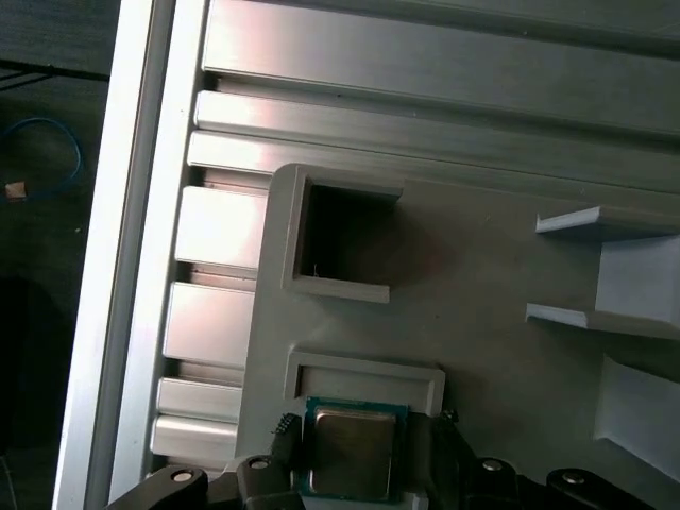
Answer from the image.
- the point at (578, 120) camera range: 17.6 centimeters
- the point at (49, 340) camera distance: 101.8 centimeters
- the point at (284, 453) or the point at (256, 335) farther away: the point at (256, 335)
- depth reading for the point at (509, 169): 17.6 centimeters
- the point at (151, 91) depth estimate: 17.5 centimeters
- the point at (296, 420) z-depth: 15.3 centimeters
- real distance the point at (151, 91) to the point at (284, 453): 15.1 centimeters
